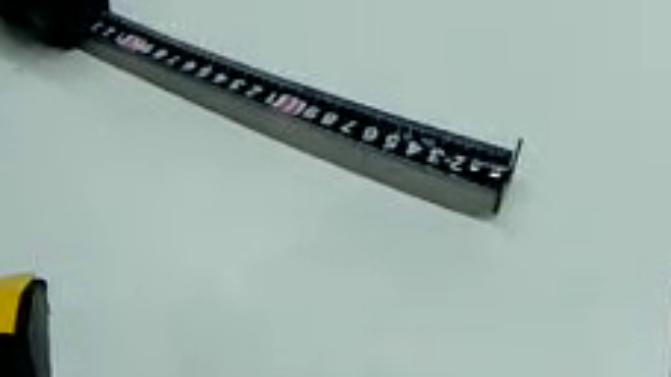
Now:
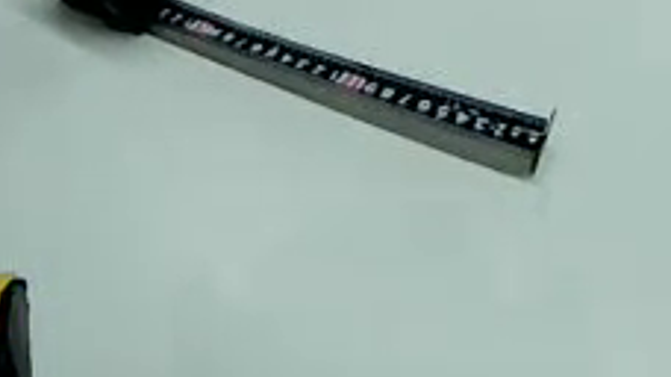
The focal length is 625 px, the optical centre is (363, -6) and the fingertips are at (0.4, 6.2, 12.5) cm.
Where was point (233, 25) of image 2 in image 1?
[166, 40]
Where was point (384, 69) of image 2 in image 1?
[325, 91]
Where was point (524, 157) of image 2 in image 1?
[486, 196]
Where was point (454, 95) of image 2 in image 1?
[404, 122]
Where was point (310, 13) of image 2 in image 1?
[256, 27]
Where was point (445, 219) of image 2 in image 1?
[406, 254]
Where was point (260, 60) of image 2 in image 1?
[194, 80]
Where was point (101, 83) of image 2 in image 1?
[37, 103]
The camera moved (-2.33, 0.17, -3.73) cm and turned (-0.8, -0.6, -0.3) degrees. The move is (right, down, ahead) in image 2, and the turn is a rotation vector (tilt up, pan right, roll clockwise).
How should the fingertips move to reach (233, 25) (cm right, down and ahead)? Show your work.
Same point in image 1: (166, 40)
Lens distortion: too large to triangulate
Depth by eye ~ 35.9 cm
Right of the camera = (x - centre x) * depth / focal length = (233 - 363) * 35.9 / 625 = -7.5 cm
Down from the camera = (y - centre y) * depth / focal length = (25 - (-6)) * 35.9 / 625 = 1.8 cm
From the fingertips = (right, down, depth) - fingertips = (-7.5, 1.8, 35.9) - (0.4, 6.2, 12.5) = (-7.9, -4.4, 23.4) cm
If I closed now, would that point be between the fingertips? no
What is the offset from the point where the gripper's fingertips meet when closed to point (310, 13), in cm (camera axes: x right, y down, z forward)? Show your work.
Same point in image 1: (256, 27)
Lens distortion: small
Corrected for the turn = (256, 27) rotated by (0.8, 0.6, 0.3) degrees = (263, 18)
Parallax in x = 263 - 310 = -47 px
Pixels from centre = 263 - 363 = -100 px
Depth = (focal length * move right - pixels from centre * move ahead) / parallax = (625 * (-2.33) - (-100) * (-3.73)) / (-47) = (-1456.25 - 373) / (-47) = -1829.25 / (-47) = 38.9 cm
Right of the camera = (x - centre x) * depth / focal length = (310 - 363) * 38.9 / 625 = -3.3 cm
Down from the camera = (y - centre y) * depth / focal length = (13 - (-6)) * 38.9 / 625 = 1.2 cm
From the fingertips = (right, down, depth) - fingertips = (-3.3, 1.2, 38.9) - (0.4, 6.2, 12.5) = (-3.7, -5.0, 26.4) cm
If I closed now, would that point be between the fingertips? no
